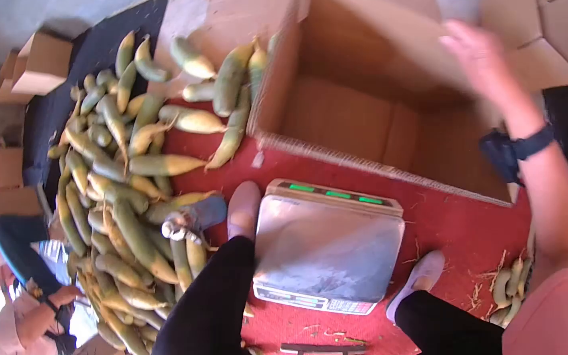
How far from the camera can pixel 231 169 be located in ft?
2.140

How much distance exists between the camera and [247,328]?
2.294ft

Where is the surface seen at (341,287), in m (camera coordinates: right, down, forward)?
(0.131, 0.263, 0.530)

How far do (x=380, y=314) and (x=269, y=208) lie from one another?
0.480 metres

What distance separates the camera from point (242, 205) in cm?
62.1

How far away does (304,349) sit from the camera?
0.674 m

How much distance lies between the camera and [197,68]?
607mm

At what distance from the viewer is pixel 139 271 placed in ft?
1.794

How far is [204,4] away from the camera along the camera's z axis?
24.94 inches

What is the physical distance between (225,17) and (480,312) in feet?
4.400

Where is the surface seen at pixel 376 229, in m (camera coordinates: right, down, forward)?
(0.206, 0.117, 0.519)

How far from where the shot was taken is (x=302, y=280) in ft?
1.796

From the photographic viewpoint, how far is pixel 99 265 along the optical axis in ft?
1.893

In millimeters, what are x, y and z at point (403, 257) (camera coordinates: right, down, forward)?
(326, 225, 599)

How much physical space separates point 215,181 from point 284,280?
1.050ft

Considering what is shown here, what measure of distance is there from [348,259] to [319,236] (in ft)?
0.283

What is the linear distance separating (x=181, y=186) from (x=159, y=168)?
9.4 cm

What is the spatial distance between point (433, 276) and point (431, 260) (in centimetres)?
4.8
